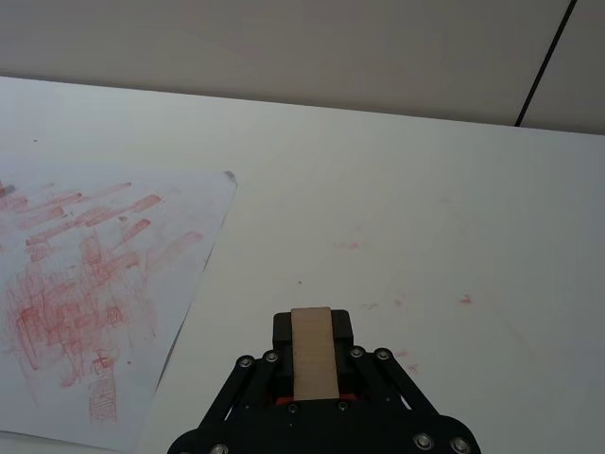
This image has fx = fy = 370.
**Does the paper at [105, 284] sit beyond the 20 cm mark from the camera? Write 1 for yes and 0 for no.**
1

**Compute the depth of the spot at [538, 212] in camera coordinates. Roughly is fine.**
29 cm

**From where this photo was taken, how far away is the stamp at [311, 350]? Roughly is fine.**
15 cm

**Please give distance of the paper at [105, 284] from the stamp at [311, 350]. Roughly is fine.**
17 cm

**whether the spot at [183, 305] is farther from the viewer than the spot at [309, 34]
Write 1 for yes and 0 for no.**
0

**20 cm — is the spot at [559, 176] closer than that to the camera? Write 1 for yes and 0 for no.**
0

